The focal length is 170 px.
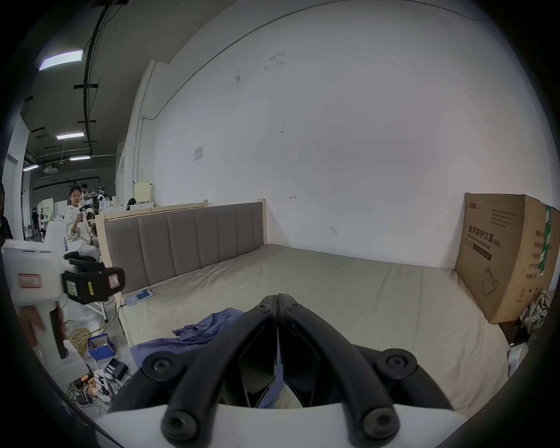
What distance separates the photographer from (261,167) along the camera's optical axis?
1389 mm

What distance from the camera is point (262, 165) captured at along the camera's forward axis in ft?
4.533

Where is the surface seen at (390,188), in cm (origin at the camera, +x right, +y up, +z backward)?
(68.3, 22.3, -87.0)

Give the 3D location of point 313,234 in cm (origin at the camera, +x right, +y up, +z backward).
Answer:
(24.7, -7.9, -122.4)

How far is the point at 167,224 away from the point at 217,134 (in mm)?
1416

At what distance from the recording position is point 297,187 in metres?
1.235

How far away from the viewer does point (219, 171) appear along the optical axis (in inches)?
67.40

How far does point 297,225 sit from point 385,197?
0.677m

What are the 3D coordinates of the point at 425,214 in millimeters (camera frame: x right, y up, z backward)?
(894, 59, -762)

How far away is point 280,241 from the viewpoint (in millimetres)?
1398

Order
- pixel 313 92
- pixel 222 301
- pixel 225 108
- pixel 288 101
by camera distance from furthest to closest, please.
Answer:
pixel 225 108
pixel 288 101
pixel 313 92
pixel 222 301

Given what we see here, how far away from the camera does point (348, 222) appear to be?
1.061 metres

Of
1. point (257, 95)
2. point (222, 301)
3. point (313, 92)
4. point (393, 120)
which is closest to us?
point (222, 301)

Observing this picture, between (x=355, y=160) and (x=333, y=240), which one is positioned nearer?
(x=355, y=160)

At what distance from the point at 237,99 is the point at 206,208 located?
135.3cm

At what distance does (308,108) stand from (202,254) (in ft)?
4.162

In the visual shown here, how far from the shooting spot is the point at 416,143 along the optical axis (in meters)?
0.707

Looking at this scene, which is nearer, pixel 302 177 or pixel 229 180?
pixel 302 177

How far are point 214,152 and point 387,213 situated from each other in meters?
1.832

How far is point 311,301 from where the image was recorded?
2.000ft

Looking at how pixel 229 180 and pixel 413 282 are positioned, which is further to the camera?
pixel 229 180

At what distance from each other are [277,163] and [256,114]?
56.6cm

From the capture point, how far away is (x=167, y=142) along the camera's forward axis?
2578 millimetres
